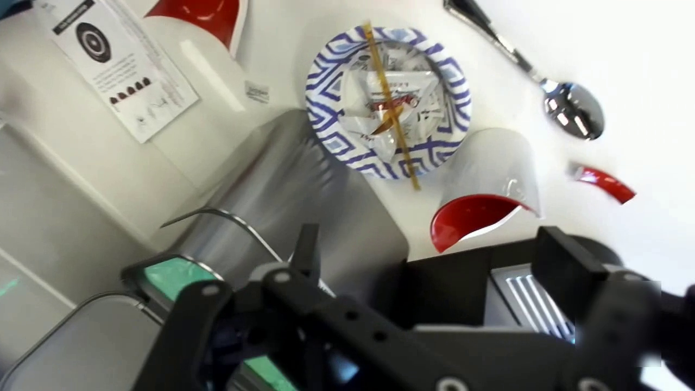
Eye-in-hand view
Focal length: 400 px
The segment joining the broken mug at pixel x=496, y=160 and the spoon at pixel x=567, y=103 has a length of 7 centimeters.
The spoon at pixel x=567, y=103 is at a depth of 33 centimeters.
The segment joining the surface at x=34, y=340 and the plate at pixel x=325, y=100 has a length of 37 centimeters.
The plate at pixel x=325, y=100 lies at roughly 38 centimeters from the camera.
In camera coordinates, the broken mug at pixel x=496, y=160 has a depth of 34 centimeters.
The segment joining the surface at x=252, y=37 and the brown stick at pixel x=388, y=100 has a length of 16 centimeters.
